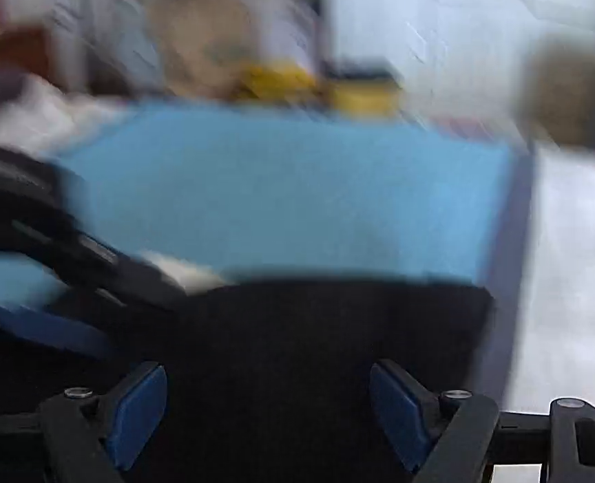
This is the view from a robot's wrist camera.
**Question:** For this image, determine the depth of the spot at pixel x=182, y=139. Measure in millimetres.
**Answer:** 557

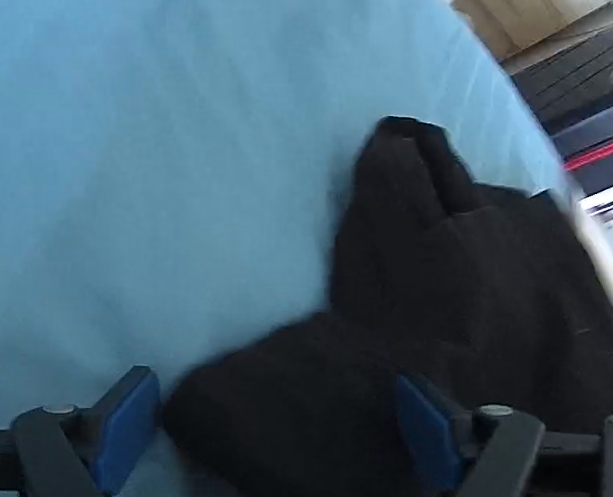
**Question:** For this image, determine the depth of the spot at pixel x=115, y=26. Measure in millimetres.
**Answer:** 201

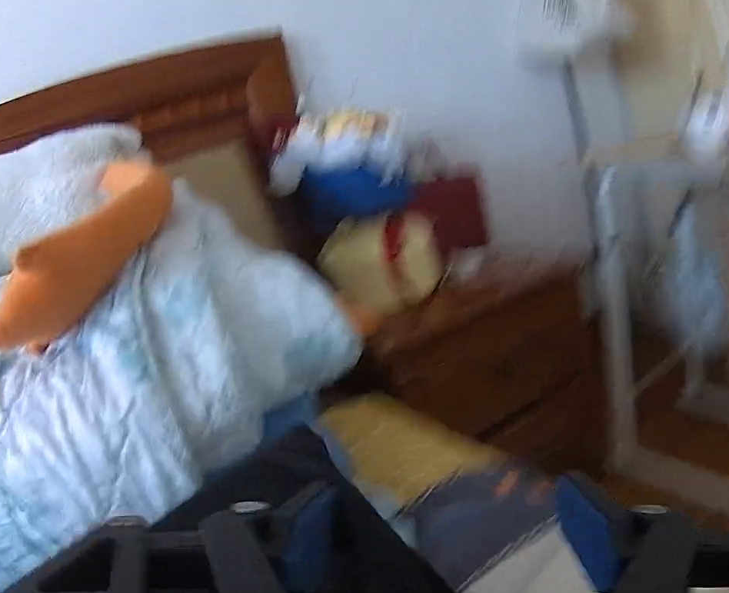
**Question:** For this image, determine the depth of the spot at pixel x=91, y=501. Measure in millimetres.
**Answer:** 350

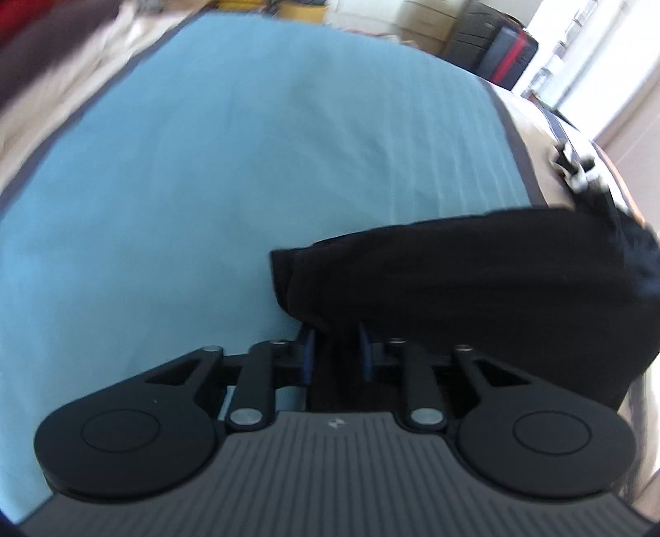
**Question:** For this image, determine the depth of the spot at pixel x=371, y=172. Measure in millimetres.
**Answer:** 253

